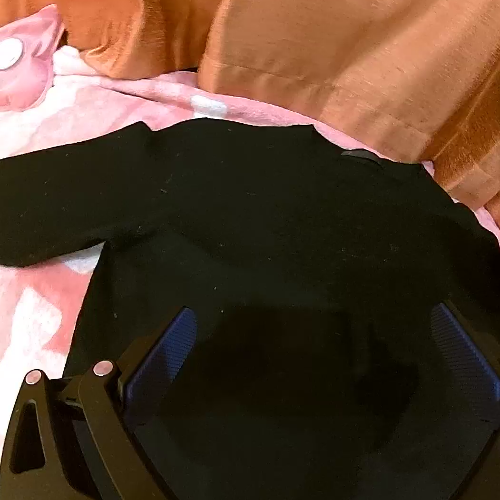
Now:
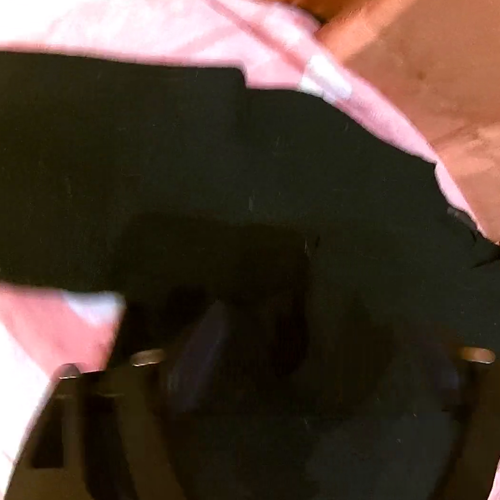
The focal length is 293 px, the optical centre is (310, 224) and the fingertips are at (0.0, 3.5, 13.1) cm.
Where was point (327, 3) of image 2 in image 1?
[198, 55]
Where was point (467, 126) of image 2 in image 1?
[321, 85]
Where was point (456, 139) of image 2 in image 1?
[320, 99]
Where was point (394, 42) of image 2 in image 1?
[230, 59]
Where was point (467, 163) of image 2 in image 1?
[342, 112]
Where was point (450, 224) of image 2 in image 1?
[350, 161]
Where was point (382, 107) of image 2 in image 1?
[254, 106]
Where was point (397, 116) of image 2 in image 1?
[268, 106]
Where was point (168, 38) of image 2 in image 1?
[100, 123]
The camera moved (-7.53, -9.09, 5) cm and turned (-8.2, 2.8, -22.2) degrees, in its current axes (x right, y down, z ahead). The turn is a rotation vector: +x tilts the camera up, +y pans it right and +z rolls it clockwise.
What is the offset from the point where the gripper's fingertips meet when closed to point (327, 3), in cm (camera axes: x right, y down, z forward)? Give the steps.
Same point in image 1: (198, 55)
Lens distortion: too large to triangulate
Depth by eye ≈ 22.6 cm
Right of the camera ≈ 1.6 cm
Down from the camera ≈ -21.7 cm
From the fingertips = (right, down, depth) − fingertips = (1.6, -21.7, 22.6) − (0.0, 3.5, 13.1) = (1.6, -25.2, 9.5) cm
Would the fingertips close on that exact spot? no
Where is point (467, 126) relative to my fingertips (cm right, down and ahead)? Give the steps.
Same point in image 1: (321, 85)
Lens distortion: too large to triangulate
Depth by eye ≈ 21.5 cm
Right of the camera ≈ 13.5 cm
Down from the camera ≈ -8.4 cm
From the fingertips = (right, down, depth) − fingertips = (13.5, -8.4, 21.5) − (0.0, 3.5, 13.1) = (13.5, -11.9, 8.4) cm
Would the fingertips close on that exact spot? no
